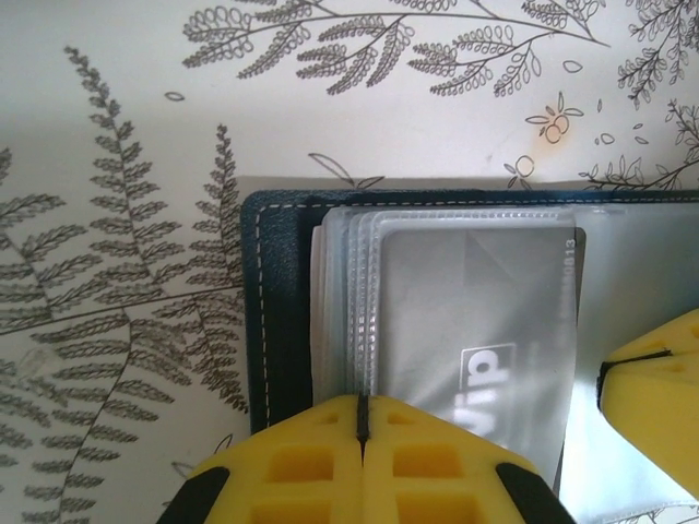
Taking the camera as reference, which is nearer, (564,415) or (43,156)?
(43,156)

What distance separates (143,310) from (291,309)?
30mm

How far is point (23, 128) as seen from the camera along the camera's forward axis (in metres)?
0.07

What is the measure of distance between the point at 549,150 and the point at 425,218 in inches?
1.87

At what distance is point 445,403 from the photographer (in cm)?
10.2

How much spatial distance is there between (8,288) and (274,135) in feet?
0.19

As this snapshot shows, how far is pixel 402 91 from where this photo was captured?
0.10m

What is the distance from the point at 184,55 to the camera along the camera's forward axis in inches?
3.22

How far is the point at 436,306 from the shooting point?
9.8 cm

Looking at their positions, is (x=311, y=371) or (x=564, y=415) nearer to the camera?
(x=311, y=371)

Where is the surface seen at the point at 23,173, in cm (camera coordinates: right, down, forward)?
(-5.9, -1.6, 7.5)

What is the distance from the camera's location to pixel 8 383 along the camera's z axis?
0.258ft

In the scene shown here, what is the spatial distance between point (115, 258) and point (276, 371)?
0.134 ft

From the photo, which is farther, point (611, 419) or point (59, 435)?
point (611, 419)

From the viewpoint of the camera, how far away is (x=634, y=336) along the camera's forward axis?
0.425ft

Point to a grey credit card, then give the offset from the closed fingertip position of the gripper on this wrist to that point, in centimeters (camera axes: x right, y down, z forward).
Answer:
(475,317), offset (2.8, -2.1, 0.8)

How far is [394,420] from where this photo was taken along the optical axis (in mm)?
79

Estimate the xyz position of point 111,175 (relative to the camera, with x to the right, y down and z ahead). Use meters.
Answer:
(-0.046, -0.017, 0.080)
